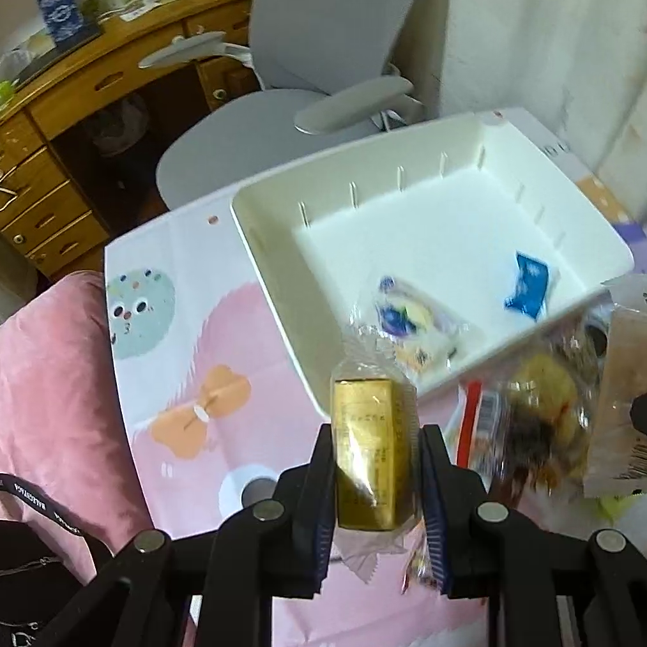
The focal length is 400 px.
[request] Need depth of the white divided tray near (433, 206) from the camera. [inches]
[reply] It's about 17.0 in away.
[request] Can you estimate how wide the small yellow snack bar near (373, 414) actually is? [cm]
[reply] 2.0 cm wide.
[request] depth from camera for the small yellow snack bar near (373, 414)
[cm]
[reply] Depth: 9.9 cm.
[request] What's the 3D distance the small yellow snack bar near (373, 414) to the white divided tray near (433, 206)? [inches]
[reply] Estimated: 15.0 in.
